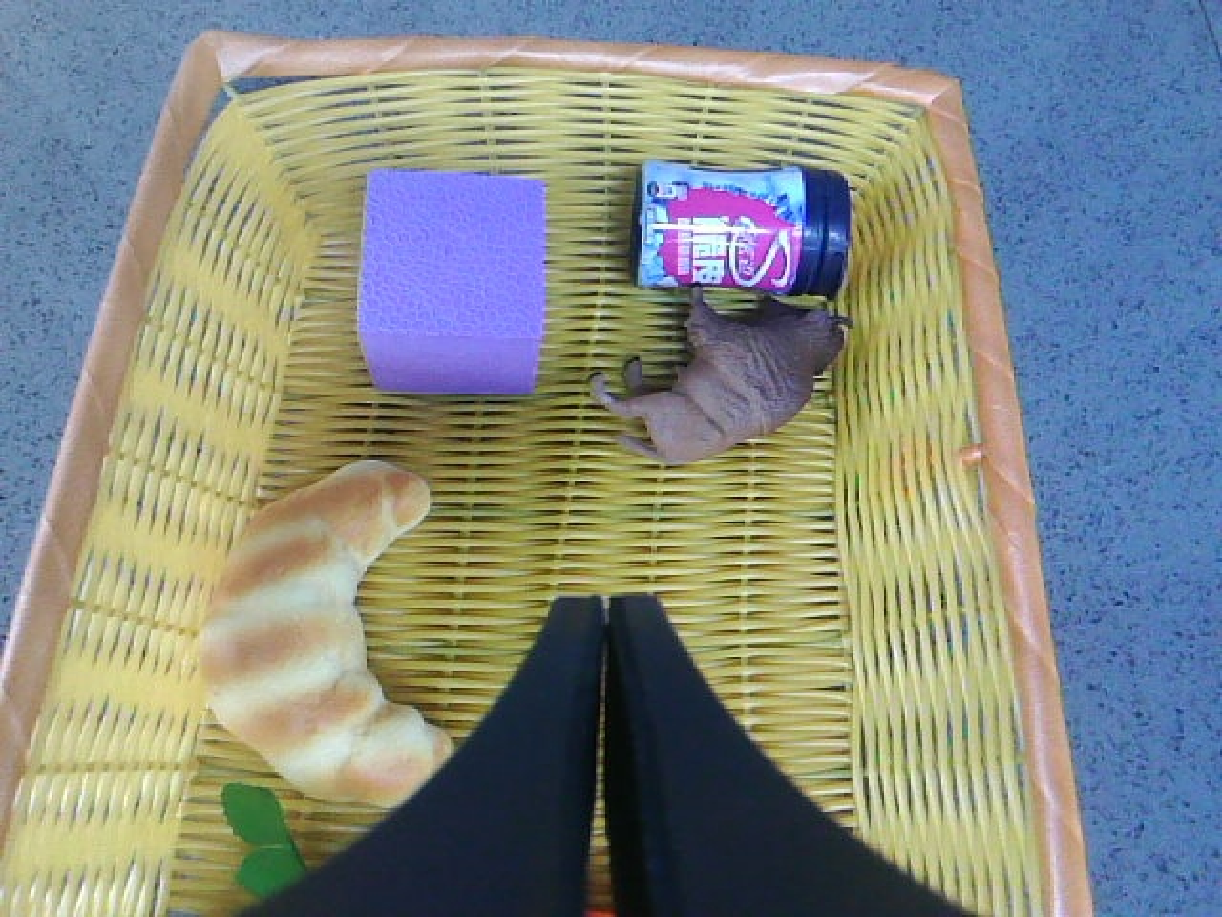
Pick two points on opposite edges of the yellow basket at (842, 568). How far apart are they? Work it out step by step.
True span ≈ 29.1 cm
Edge pixels: (56, 473), (1028, 473)
Span in pixels = 1028 − 56 = 972 px
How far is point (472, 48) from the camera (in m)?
0.346
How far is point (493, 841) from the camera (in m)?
0.064
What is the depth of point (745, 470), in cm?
35.4
